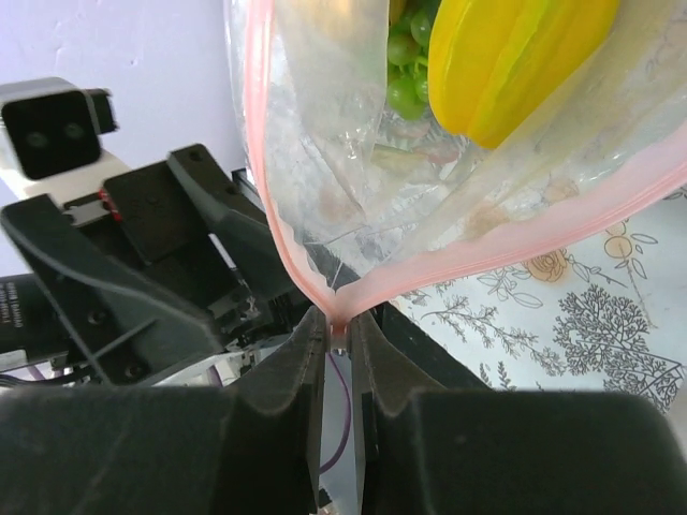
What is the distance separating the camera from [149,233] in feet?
0.72

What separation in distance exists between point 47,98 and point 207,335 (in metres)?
0.15

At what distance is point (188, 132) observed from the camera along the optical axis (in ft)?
2.06

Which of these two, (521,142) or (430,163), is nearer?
(521,142)

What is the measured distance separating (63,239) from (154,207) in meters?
0.05

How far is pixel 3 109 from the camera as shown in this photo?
19.0 cm

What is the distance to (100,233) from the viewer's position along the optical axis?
216 mm

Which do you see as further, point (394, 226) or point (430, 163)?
point (394, 226)

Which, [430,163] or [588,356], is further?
[430,163]

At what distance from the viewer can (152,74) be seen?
0.57 m

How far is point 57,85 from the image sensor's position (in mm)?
214

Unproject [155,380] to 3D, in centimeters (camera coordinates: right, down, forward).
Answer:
(-8.5, 5.3, 18.8)

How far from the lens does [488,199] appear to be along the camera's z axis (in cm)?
26.2

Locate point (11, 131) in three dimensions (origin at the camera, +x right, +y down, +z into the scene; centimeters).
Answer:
(-15.6, -6.2, 19.6)

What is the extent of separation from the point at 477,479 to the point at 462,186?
0.845 ft

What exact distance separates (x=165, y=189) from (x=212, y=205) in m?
0.03

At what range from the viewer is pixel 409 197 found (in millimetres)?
318
